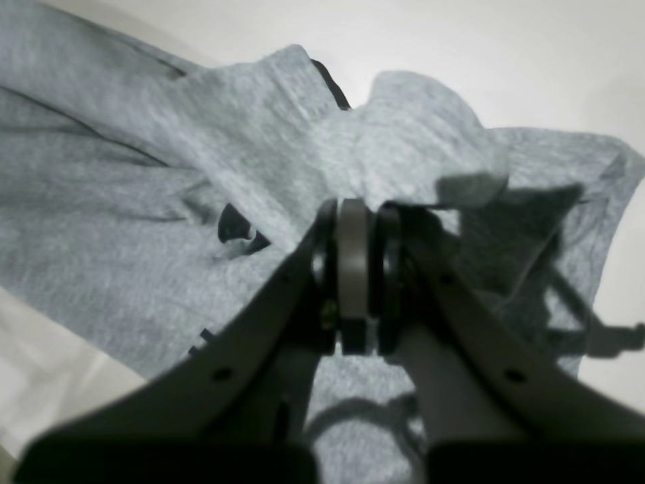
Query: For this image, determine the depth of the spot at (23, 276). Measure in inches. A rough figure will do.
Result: 10
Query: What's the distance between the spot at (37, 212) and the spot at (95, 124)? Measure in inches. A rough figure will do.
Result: 3
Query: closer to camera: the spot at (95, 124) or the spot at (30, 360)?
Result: spot at (95, 124)
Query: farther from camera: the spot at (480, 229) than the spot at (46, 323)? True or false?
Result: false
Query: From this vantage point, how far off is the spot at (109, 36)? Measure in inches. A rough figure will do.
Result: 9
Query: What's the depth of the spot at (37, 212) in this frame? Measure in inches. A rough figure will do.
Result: 9
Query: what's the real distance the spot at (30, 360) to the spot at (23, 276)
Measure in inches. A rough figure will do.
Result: 3
